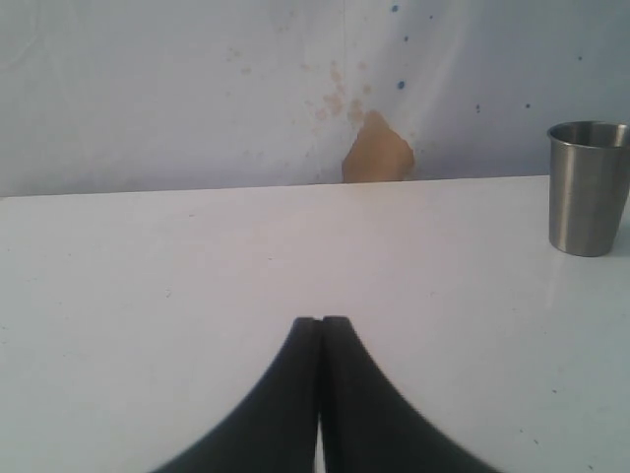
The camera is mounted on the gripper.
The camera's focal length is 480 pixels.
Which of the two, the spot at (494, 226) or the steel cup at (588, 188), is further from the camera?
The spot at (494, 226) sits farther back.
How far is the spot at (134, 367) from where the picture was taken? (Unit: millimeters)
Around 391 mm.
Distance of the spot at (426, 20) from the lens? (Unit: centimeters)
I'd estimate 66 cm.
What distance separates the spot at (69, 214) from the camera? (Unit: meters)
The spot at (69, 214) sits about 0.69 m away.
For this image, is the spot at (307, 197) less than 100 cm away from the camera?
yes
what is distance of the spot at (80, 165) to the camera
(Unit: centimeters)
The spot at (80, 165) sits about 78 cm away.
